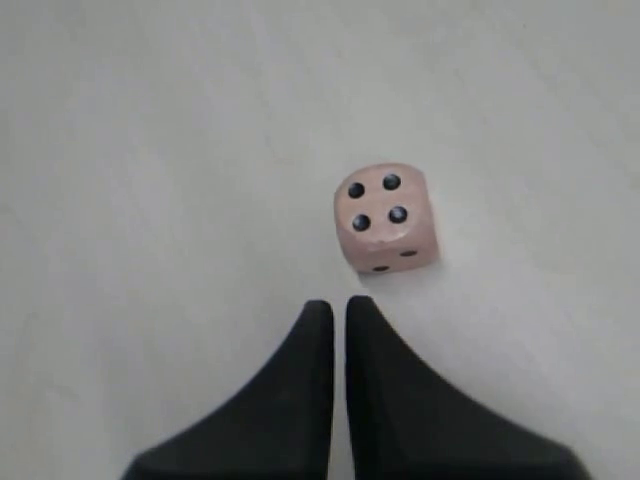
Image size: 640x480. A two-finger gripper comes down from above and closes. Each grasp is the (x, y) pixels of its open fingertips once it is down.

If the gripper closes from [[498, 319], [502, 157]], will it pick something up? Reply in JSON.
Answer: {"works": false, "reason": "misses"}

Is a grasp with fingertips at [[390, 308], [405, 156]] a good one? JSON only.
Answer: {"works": true}

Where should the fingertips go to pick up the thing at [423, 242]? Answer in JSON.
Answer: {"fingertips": [[317, 238], [466, 215]]}

